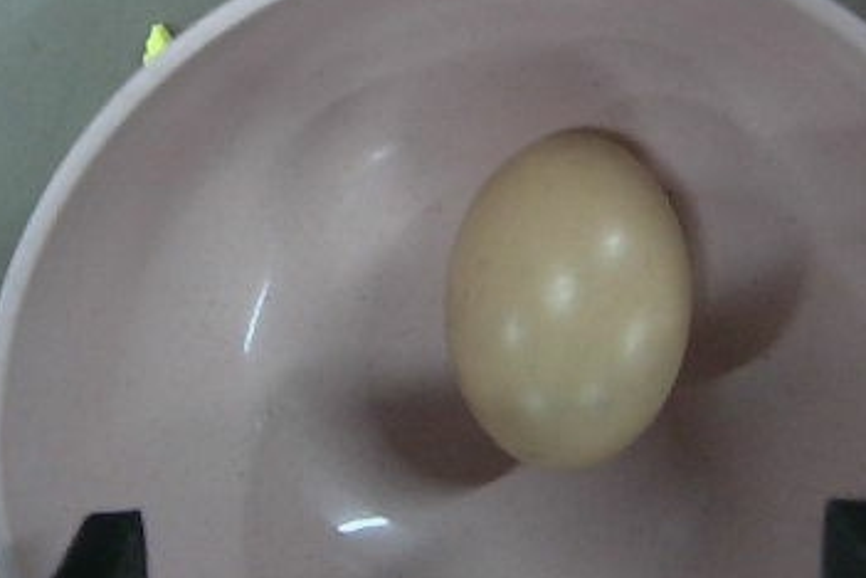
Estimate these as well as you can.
In this photo, the way the egg must go, left or right, to reach the pink bowl located at x=220, y=359 is left.
The vertical direction in the image that takes the gripper away from the pink bowl located at x=220, y=359 is down.
Vertical direction of the egg from the pink bowl located at x=220, y=359 in the frame: up
